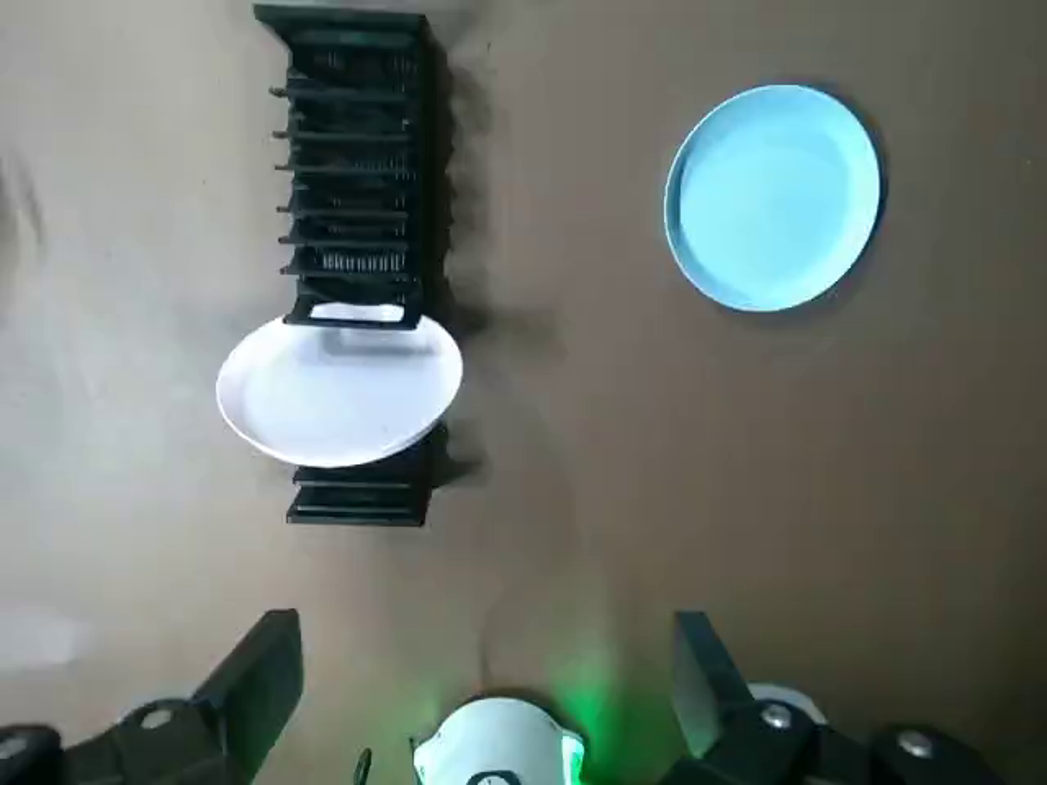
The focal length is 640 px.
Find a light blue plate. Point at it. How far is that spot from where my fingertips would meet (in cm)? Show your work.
Where the fingertips would meet: at (490, 617), depth ≈ 15.6 cm
Light blue plate: at (772, 188), depth ≈ 54.6 cm
Ahead = object depth − fingertip depth = 54.6 − 15.6 = 39.0 cm
Right of the fingertips ≈ 22.3 cm
Down from the fingertips ≈ -23.4 cm
Straight-line distance = √(ahead² + right² + down²) = √(39.0² + 22.3² + (-23.4)²) = 50.7 cm
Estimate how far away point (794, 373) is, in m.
0.60
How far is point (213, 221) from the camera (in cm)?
54.9
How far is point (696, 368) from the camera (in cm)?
59.5
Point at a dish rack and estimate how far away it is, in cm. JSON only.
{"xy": [365, 156], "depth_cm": 50.3}
